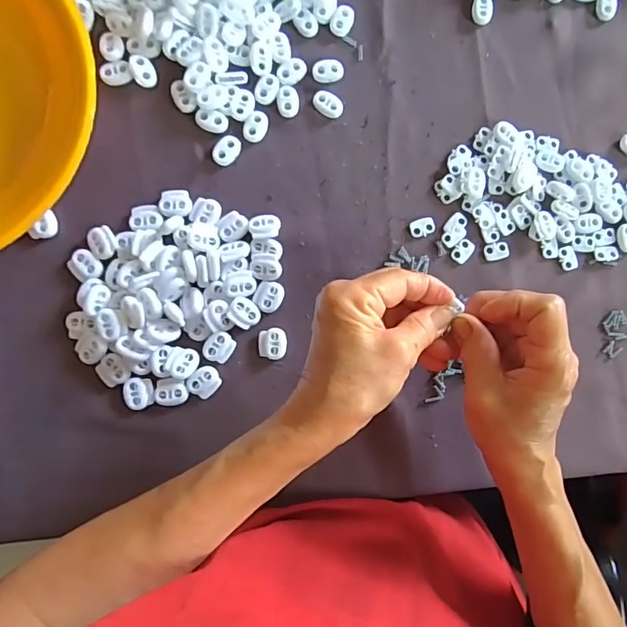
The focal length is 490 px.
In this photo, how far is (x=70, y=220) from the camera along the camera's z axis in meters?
0.39

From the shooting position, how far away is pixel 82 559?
0.27 meters

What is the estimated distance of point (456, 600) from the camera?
0.986 ft

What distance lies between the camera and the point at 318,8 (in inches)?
14.95

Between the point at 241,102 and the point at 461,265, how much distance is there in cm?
19.9

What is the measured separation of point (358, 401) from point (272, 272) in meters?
0.14

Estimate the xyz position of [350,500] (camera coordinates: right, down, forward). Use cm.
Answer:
(2.9, 13.5, 34.3)

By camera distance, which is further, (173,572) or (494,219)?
(494,219)

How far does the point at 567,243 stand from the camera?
1.154ft

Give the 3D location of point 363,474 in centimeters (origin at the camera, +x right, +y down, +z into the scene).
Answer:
(3.9, 11.8, 34.9)

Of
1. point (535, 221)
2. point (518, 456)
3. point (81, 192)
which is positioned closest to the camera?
point (518, 456)

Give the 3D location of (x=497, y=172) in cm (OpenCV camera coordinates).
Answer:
(14.2, -10.8, 35.8)

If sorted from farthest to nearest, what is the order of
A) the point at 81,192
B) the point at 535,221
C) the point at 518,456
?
the point at 81,192
the point at 535,221
the point at 518,456

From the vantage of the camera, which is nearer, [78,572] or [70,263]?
[78,572]

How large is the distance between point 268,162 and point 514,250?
19.6 centimetres

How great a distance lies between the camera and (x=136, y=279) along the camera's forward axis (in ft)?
1.17

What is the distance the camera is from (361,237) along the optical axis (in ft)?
1.20

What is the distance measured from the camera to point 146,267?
362 mm

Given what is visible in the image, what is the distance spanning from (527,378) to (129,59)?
0.35 meters

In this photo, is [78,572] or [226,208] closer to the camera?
[78,572]

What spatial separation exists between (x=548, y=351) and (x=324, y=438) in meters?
0.13

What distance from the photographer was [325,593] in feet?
0.90

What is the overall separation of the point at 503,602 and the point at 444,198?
295 mm
